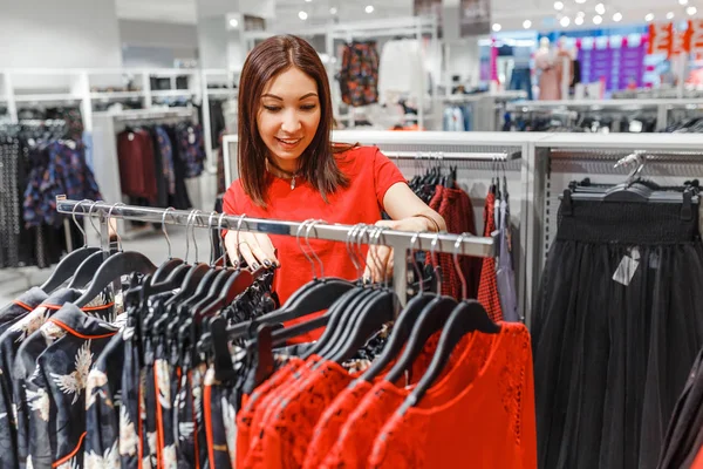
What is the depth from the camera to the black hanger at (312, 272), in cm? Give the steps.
Edges: (237, 262), (364, 262)
True size parallel to the image plane ≈ 22.2 cm
Size in pixels = 364 − 237 = 127 px
Focal length ≈ 650 px
Distance = focal length × true size / size in pixels = 650 × 22.2 / 127 = 113.6 cm
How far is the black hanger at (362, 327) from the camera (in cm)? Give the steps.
Edges: (332, 360), (396, 299)
True size parallel to the image plane ≈ 14.4 cm
Size in pixels = √((396 − 332)² + (360 − 299)²) = 88 px
Distance = focal length × true size / size in pixels = 650 × 14.4 / 88 = 106.4 cm
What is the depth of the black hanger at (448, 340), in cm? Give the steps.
Edges: (398, 412), (496, 323)
True size parallel to the image plane ≈ 20.7 cm
Size in pixels = √((496 − 398)² + (412 − 323)²) = 132 px
Distance = focal length × true size / size in pixels = 650 × 20.7 / 132 = 101.9 cm
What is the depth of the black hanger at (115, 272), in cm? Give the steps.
Edges: (73, 302), (153, 263)
True size parallel to the image plane ≈ 17.8 cm
Size in pixels = √((153 − 73)² + (302 − 263)²) = 89 px
Distance = focal length × true size / size in pixels = 650 × 17.8 / 89 = 130.0 cm
